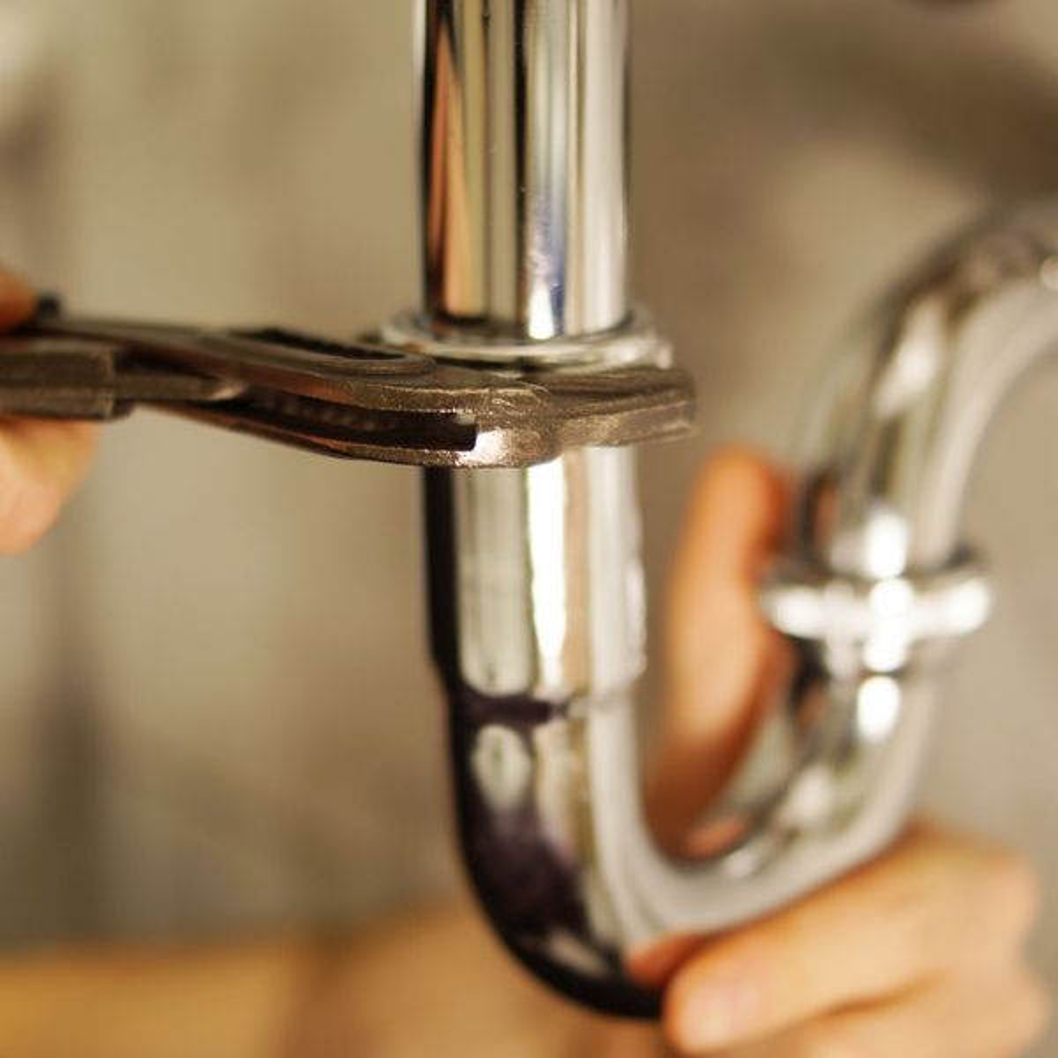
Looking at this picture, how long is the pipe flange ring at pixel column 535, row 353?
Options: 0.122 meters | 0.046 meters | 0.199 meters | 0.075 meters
0.046 meters
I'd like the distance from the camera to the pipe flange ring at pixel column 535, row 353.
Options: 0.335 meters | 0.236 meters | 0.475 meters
0.335 meters
